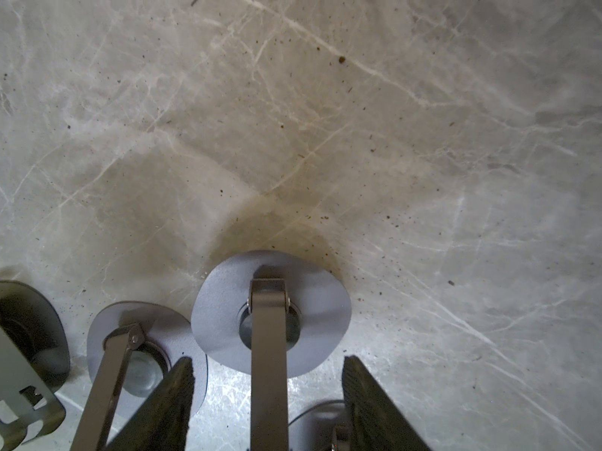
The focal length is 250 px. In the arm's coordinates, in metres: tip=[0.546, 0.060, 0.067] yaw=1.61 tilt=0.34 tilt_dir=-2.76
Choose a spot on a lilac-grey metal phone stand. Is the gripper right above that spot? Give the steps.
Lilac-grey metal phone stand: at (270, 312)
Going straight down, the gripper lands at: (265, 368)
Error right in the picture ≈ 0.000 m
Error up in the picture ≈ 0.013 m
Picture right, in the arm's axes = (cos(yaw), sin(yaw)) = (cos(1.61), sin(1.61)) = (-0.039, 0.999)
Picture up, in the arm's axes = (-sin(yaw), cos(yaw)) = (-0.999, -0.039)
Move = error right × picture right + error up × picture up = 0.000 × (-0.039, 0.999) + 0.013 × (-0.999, -0.039) = (-0.013, -0.001) m
New position = tip + move = (0.546, 0.060) + (-0.013, -0.001) = (0.533, 0.059) m
Length of the move = √((-0.013)² + (-0.001)²) = 0.013 m
Lined up (within 0.02 m)? 0.013 < 0.02, so yes
